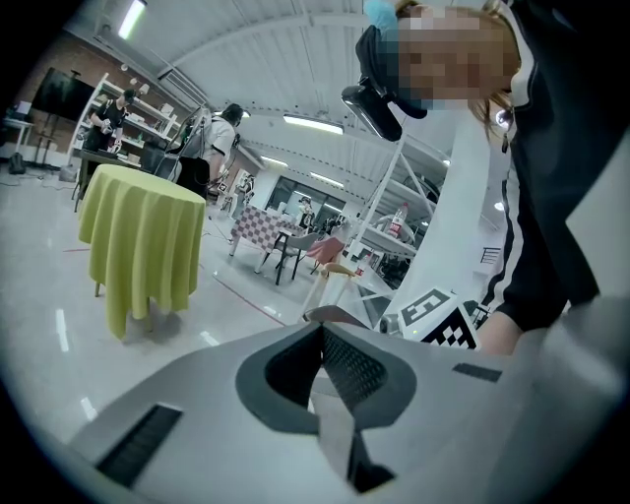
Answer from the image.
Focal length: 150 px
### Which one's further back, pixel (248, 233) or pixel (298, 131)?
Pixel (298, 131).

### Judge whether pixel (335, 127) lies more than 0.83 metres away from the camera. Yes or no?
Yes.

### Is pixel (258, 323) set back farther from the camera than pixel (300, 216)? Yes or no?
No.

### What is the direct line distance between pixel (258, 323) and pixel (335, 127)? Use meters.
About 2.92 metres.

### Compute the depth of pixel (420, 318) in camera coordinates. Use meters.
About 0.13 metres.

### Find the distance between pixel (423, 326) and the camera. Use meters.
About 0.11 metres.

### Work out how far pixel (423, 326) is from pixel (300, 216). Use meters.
About 2.34 metres.

